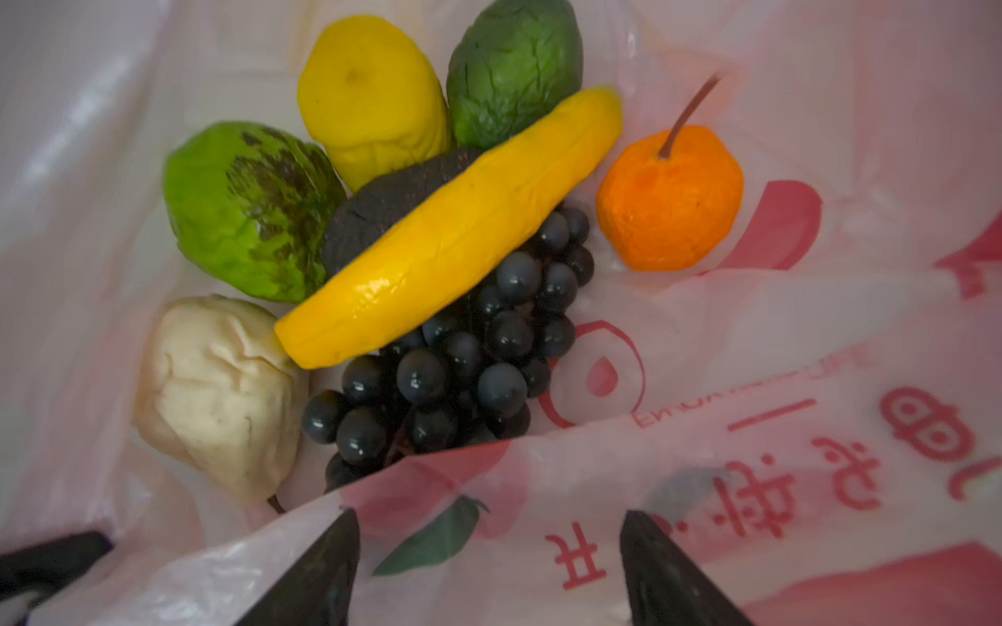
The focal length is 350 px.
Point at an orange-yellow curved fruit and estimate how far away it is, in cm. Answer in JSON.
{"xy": [450, 242], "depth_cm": 11.7}
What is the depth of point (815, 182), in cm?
16.1
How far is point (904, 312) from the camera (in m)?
0.144
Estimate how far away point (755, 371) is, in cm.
15.1
